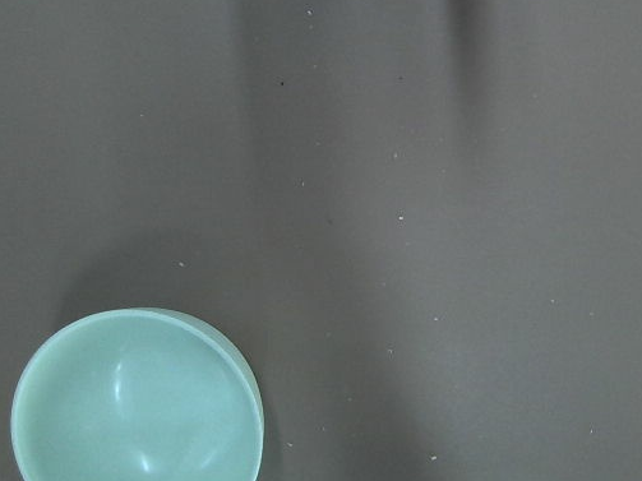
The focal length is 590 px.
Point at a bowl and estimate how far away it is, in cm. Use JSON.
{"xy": [137, 412], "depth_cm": 35.9}
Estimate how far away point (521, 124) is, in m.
0.341
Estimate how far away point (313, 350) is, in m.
0.358
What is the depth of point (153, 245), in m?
0.356
